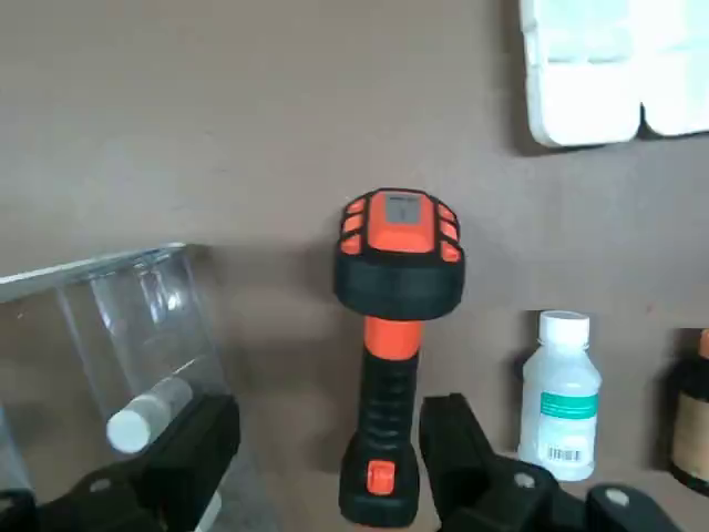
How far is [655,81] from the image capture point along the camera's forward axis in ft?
0.846

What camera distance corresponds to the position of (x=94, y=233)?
310 millimetres

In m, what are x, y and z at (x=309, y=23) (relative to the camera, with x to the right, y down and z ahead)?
(-0.032, -0.164, 0.282)

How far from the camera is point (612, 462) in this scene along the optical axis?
305mm

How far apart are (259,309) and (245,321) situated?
0.014 meters

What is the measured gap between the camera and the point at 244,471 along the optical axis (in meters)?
0.324

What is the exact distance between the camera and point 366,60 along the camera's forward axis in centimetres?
28.3

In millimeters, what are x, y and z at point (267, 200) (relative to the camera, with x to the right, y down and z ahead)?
(-63, -49, 299)

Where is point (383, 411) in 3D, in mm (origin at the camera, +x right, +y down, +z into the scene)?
(14, 78, 237)

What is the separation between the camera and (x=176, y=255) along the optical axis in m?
0.308

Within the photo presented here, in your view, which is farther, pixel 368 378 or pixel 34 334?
pixel 34 334

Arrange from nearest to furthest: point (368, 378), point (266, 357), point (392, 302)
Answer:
point (392, 302) → point (368, 378) → point (266, 357)

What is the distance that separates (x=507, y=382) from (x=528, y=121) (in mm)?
179

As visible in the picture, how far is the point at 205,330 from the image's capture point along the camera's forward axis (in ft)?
1.025

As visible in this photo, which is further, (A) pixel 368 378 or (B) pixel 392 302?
(A) pixel 368 378

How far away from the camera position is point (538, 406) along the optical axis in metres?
0.267

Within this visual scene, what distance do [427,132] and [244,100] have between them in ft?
0.414

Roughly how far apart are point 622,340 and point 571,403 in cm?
7.2

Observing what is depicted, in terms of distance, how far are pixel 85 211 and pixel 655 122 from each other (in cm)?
38.7

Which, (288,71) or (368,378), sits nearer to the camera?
(368,378)

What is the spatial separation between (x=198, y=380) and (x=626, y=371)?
0.306 meters

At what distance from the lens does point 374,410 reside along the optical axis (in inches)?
9.39

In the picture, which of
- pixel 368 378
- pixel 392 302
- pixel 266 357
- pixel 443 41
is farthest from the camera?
pixel 266 357
